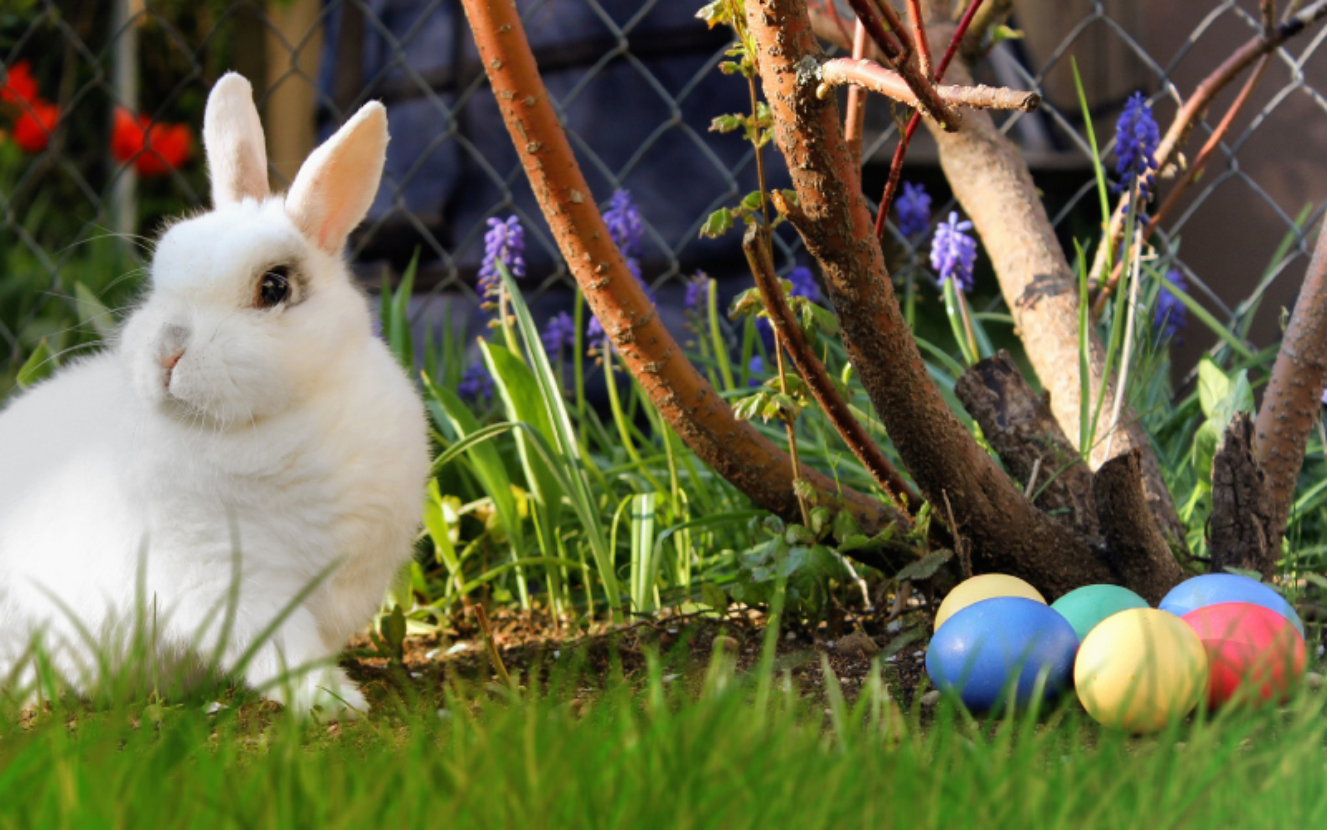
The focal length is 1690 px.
(1) How far do you reckon the tree branch near 1040,289 is from the green leaf near 564,445 (cm)? Tell me briefly.
Solution: approx 23.8 cm
(2) How far do you reckon the easter egg near 1002,653 is from the red easter egg near 1248,653 (cm)? Tell me briefly.
Solution: approx 8.7 cm
(3) How far do you reckon the green easter egg near 1095,605 is from the surface at 335,394 (cm)? Tell me briefly.
Solution: approx 29.7 cm
(4) How far do you reckon the surface at 123,541 is from the surface at 871,351 (cm)? Tell me briefly.
Solution: approx 28.2 cm
(5) What's the distance to the easter egg near 1002,653 from the camera position (cm)? Tell me briefly.
Solution: 59.5 cm.
(6) For the tree branch near 1040,289 and the red easter egg near 1248,653, which is farther from the camera? Tell me briefly.
Solution: Looks like the tree branch.
(7) Which of the green easter egg near 1095,605 and the green leaf near 564,445 is at the front, depth-wise? Tell me briefly.
Solution: The green easter egg is the nearer one.
